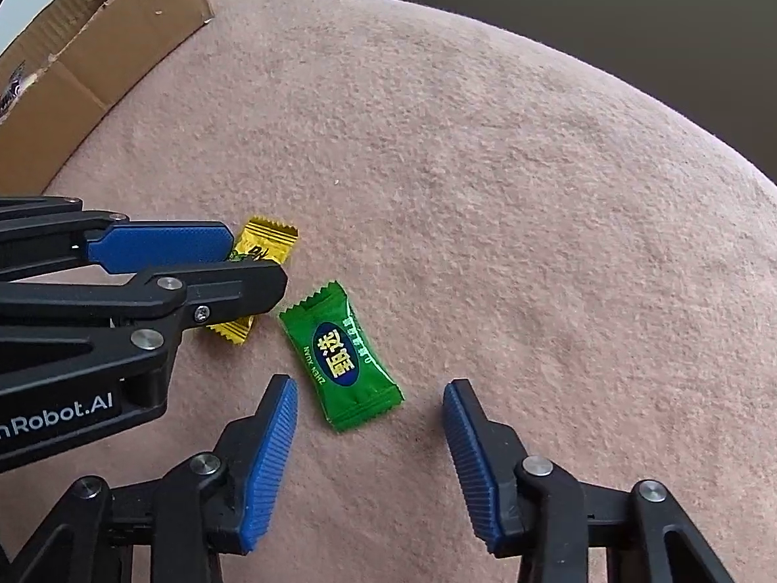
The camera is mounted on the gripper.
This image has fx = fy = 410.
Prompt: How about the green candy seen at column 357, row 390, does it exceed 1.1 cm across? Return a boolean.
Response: True

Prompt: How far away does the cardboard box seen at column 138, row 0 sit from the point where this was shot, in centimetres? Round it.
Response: 17 cm.

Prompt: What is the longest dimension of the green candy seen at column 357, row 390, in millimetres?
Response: About 46 mm.

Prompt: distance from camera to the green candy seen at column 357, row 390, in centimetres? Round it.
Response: Roughly 13 cm from the viewpoint.

